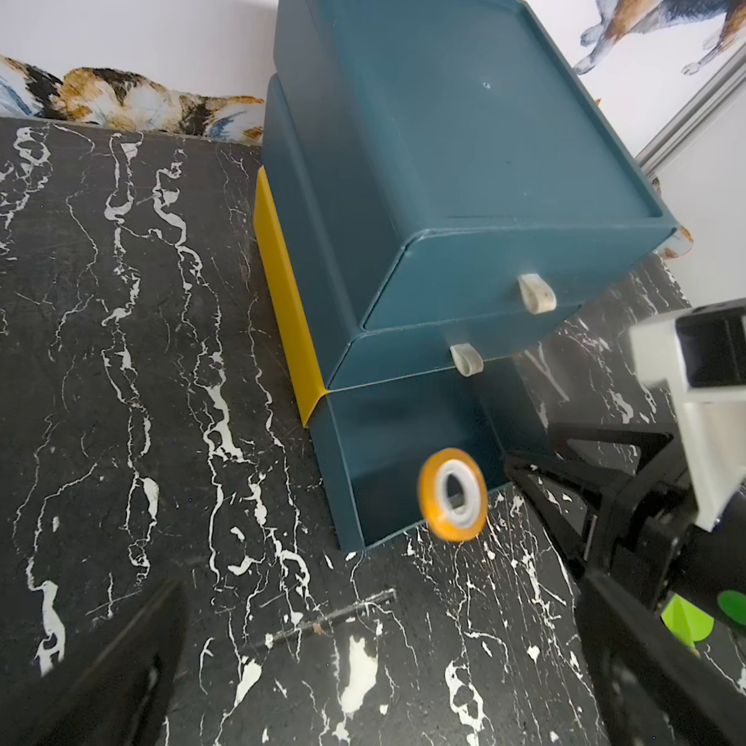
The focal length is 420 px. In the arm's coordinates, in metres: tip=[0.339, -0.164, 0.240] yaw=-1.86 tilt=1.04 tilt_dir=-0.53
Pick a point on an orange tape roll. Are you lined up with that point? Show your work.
Orange tape roll: pixel (454, 516)
Spot straight below the gripper: (259, 614)
Offset right in the image ≈ 0.112 m
Offset up in the image ≈ 0.052 m
Image right, in the arm's axes = (cos(yaw), sin(yaw)) = (cos(-1.86), sin(-1.86)) = (-0.285, -0.958)
Image up, in the arm's axes = (-sin(yaw), cos(yaw)) = (0.958, -0.285)
Move = offset right × image right + offset up × image up = 0.112 × (-0.285, -0.958) + 0.052 × (0.958, -0.285) = (0.018, -0.122) m
Target = tip + move = (0.339, -0.164) + (0.018, -0.122) = (0.357, -0.286) m
Length of the move = √(0.018² + (-0.122)²) = 0.123 m
Lined up (within 0.02 m)? 0.123 ≥ 0.02, so no
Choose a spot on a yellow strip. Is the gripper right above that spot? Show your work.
Yellow strip: pixel (276, 260)
Spot straight below the gripper: (259, 614)
Offset right in the image ≈ -0.026 m, ignoring height (the point only appears right of the landing spot because of the viewpoint)
Offset up in the image ≈ 0.234 m
Image right, in the arm's axes = (cos(yaw), sin(yaw)) = (cos(-1.86), sin(-1.86)) = (-0.285, -0.958)
Image up, in the arm's axes = (-sin(yaw), cos(yaw)) = (0.958, -0.285)
Move = offset right × image right + offset up × image up = -0.026 × (-0.285, -0.958) + 0.234 × (0.958, -0.285) = (0.232, -0.042) m
Target = tip + move = (0.339, -0.164) + (0.232, -0.042) = (0.571, -0.206) m
Length of the move = √(0.232² + (-0.042)²) = 0.236 m
Lined up (within 0.02 m)? 0.236 ≥ 0.02, so no
